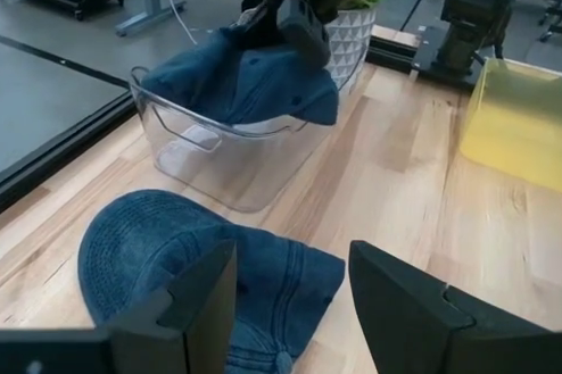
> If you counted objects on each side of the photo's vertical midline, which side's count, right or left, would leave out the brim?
right
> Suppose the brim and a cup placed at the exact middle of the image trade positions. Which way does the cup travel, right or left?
left
